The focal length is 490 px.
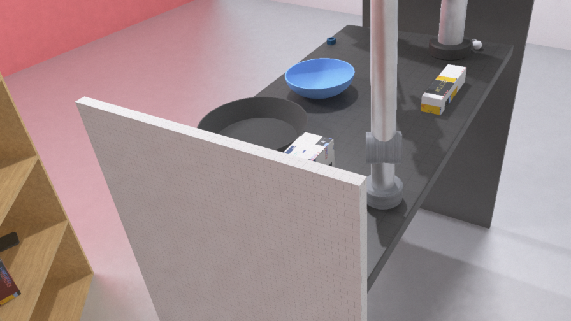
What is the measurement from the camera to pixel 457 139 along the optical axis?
1033mm

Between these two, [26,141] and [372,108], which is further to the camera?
[26,141]

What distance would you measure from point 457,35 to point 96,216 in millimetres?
1662

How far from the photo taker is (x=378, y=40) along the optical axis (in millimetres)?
748

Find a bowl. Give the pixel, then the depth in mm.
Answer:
(319, 78), 1278 mm

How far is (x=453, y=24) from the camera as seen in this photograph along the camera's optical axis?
1272 millimetres

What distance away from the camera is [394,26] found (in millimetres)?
743

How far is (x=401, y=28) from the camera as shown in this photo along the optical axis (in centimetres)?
164.8

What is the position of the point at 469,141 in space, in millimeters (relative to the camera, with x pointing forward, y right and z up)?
(1735, 646, 66)

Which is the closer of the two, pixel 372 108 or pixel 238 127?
pixel 372 108

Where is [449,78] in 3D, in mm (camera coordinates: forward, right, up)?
(1142, 380, 190)

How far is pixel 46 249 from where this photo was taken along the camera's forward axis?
5.279 feet

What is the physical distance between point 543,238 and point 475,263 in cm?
29.5

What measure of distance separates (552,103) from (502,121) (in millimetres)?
1181

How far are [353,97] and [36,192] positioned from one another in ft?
3.68

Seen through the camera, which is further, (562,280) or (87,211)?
(87,211)

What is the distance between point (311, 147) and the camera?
90.3 centimetres

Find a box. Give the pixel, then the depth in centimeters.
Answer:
(443, 89), 110.4 centimeters

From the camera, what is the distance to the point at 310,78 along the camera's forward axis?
1.28 meters
